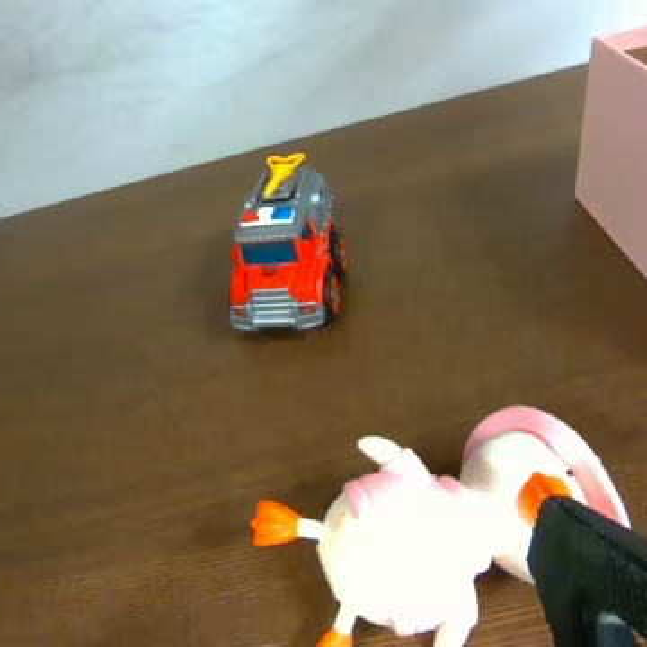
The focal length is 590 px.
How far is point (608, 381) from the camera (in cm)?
27.3
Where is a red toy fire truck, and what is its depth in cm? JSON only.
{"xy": [288, 272], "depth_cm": 32.6}
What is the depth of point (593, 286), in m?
0.32
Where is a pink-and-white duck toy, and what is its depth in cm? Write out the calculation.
Position in the image: (412, 532)
Edges: (332, 592), (578, 435)
Size in the image = √((578 - 332)² + (592 - 435)²) = 292 px
Real size ≈ 10.2 cm
Distance from the camera = focal length × real size / size in the image = 590 × 10.2 / 292 = 20.6 cm
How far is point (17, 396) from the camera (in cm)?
37.3
